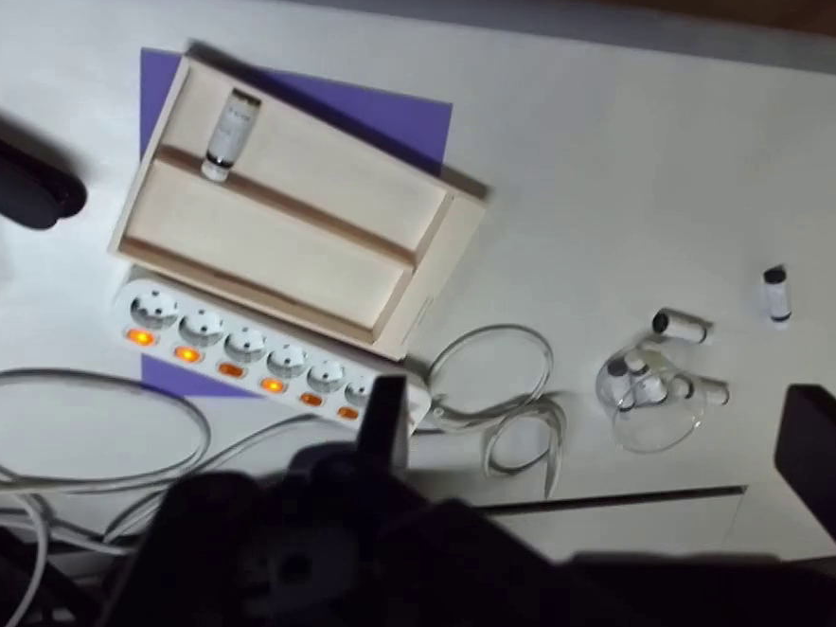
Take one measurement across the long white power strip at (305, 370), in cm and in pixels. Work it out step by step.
Actual span ~ 31.3 cm
Endpoints: (115, 302), (425, 414)
Span in the image = sqrt((425 - 115)**2 + (414 - 302)**2) = 330 px
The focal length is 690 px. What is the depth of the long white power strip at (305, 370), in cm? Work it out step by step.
Depth = focal length * actual span / span in the image = 690 * 31.3 / 330 = 65.4 cm
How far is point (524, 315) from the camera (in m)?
0.757
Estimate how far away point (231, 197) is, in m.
0.605
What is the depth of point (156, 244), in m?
0.610
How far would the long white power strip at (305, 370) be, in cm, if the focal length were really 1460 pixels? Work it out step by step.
Depth = focal length * actual span / span in the image = 1460 * 31.3 / 330 = 138.5 cm
